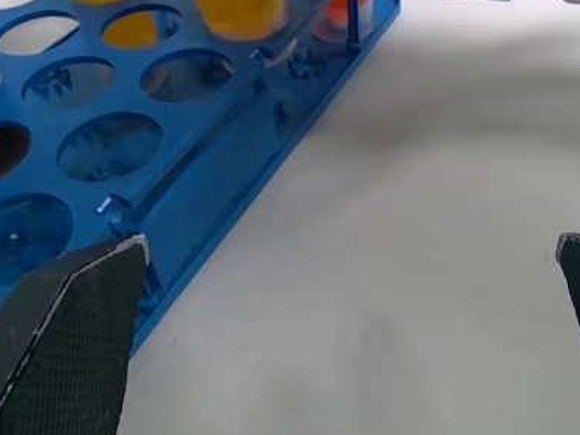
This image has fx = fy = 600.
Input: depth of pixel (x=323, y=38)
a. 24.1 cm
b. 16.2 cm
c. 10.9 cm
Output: a. 24.1 cm
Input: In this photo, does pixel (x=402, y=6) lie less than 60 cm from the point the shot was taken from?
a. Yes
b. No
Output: a. Yes
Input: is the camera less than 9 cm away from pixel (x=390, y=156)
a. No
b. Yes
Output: a. No
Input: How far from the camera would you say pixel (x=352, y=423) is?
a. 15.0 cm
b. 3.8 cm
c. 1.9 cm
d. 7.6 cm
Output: a. 15.0 cm
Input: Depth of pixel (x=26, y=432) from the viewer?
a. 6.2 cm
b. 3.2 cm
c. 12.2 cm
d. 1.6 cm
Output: a. 6.2 cm
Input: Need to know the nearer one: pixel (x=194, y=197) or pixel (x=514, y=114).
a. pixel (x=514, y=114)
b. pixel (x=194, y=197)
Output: b. pixel (x=194, y=197)
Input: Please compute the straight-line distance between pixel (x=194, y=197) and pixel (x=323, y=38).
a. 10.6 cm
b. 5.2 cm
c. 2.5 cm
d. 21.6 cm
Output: a. 10.6 cm
